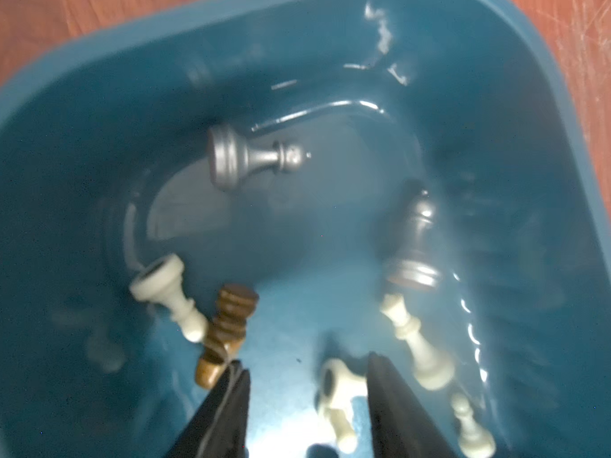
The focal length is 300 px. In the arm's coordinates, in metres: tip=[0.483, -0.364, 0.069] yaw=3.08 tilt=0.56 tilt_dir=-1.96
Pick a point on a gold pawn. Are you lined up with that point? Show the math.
Gold pawn: at (238, 298)
Going straight down, the gripper lands at: (294, 315)
Gap right in the picture ~ -0.025 m
Gap up in the picture ~ 0.010 m
Picture right, in the arm's axes = (cos(yaw), sin(yaw)) = (cos(3.08), sin(3.08)) = (-0.998, 0.062)
Picture up, in the arm's axes = (-sin(yaw), cos(yaw)) = (-0.062, -0.998)
Move = gap right * picture right + gap up * picture up = -0.025 * (-0.998, 0.062) + 0.010 * (-0.062, -0.998) = (0.024, -0.012) m
New position = tip + move = (0.483, -0.364) + (0.024, -0.012) = (0.507, -0.376) m
Length of the move = sqrt(0.024**2 + (-0.012)**2) = 0.027 m
Lined up (within 0.02 m)? 0.027 >= 0.02, so no
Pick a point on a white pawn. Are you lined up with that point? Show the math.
White pawn: at (432, 362)
Going straight down, the gripper lands at: (294, 315)
Gap right in the picture ~ 0.066 m
Gap up in the picture ~ -0.024 m
Picture right, in the arm's axes = (cos(yaw), sin(yaw)) = (cos(3.08), sin(3.08)) = (-0.998, 0.062)
Picture up, in the arm's axes = (-sin(yaw), cos(yaw)) = (-0.062, -0.998)
Move = gap right * picture right + gap up * picture up = 0.066 * (-0.998, 0.062) + (-0.024) * (-0.062, -0.998) = (-0.064, 0.028) m
New position = tip + move = (0.483, -0.364) + (-0.064, 0.028) = (0.419, -0.336) m
Length of the move = sqrt((-0.064)**2 + 0.028**2) = 0.070 m
Lined up (within 0.02 m)? 0.070 >= 0.02, so no
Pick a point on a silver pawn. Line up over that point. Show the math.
Silver pawn: at (235, 159)
Going straight down, the gripper lands at: (294, 315)
Gap right in the picture ~ -0.026 m
Gap up in the picture ~ 0.065 m
Picture right, in the arm's axes = (cos(yaw), sin(yaw)) = (cos(3.08), sin(3.08)) = (-0.998, 0.062)
Picture up, in the arm's axes = (-sin(yaw), cos(yaw)) = (-0.062, -0.998)
Move = gap right * picture right + gap up * picture up = -0.026 * (-0.998, 0.062) + 0.065 * (-0.062, -0.998) = (0.022, -0.066) m
New position = tip + move = (0.483, -0.364) + (0.022, -0.066) = (0.505, -0.430) m
Length of the move = sqrt(0.022**2 + (-0.066)**2) = 0.070 m
Lined up before the move (within 0.02 m)? 0.070 >= 0.02, so no
